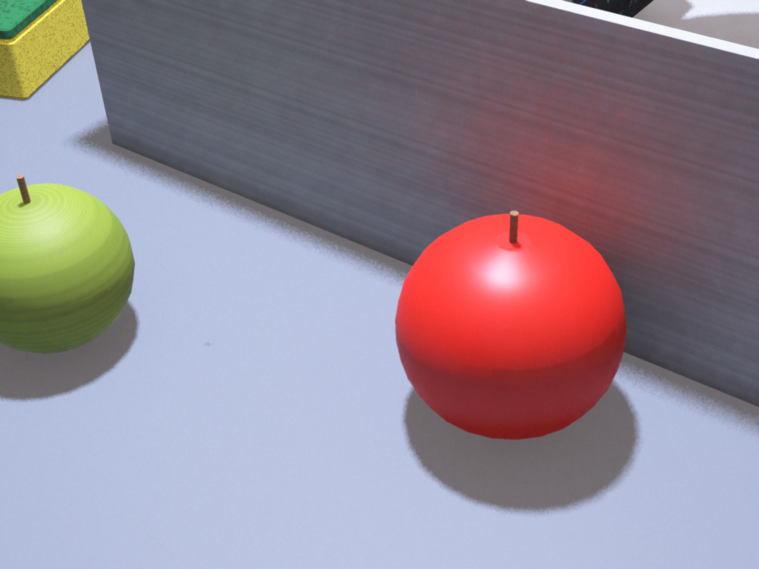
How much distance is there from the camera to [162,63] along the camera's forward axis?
46.0 cm

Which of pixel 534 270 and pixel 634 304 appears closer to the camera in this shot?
pixel 534 270

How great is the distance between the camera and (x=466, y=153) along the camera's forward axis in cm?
38.4

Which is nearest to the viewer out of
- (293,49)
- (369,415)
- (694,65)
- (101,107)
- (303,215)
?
(694,65)

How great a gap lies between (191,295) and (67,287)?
2.53 inches

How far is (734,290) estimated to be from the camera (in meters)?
0.346

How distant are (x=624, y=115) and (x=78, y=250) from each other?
0.181 metres

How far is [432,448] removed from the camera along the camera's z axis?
1.170ft

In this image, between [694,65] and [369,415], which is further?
[369,415]

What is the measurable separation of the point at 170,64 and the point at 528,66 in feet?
0.565

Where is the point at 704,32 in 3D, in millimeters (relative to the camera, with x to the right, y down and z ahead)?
(167, -130, 573)

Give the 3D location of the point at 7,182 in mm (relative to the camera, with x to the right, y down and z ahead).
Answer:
(-164, -45, 491)

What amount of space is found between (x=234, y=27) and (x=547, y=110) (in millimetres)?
135

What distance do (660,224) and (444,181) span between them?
0.083 meters

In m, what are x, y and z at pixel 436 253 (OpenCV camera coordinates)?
(0.017, -0.010, 0.338)

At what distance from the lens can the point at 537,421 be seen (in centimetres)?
32.9

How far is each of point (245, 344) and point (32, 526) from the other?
0.099 m

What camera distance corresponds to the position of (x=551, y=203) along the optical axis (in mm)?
373

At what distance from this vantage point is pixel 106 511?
0.341 meters

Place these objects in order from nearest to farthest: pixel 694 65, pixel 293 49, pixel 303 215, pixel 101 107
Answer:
pixel 694 65, pixel 293 49, pixel 303 215, pixel 101 107

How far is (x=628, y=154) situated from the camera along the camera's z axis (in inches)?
13.52

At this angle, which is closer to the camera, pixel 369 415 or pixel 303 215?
pixel 369 415

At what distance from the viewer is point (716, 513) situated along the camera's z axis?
13.06 inches
